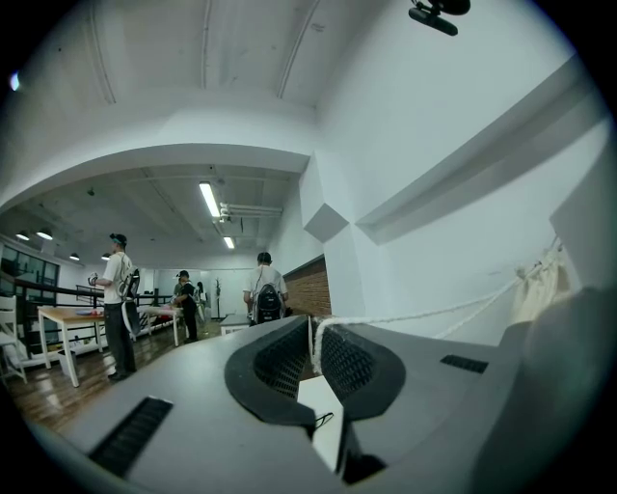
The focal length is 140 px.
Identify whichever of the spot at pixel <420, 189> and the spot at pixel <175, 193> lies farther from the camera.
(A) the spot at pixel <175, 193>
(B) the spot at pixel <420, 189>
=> A
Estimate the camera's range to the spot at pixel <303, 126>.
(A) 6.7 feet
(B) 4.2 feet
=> B
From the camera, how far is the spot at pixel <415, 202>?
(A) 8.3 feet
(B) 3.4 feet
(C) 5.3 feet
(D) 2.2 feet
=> D
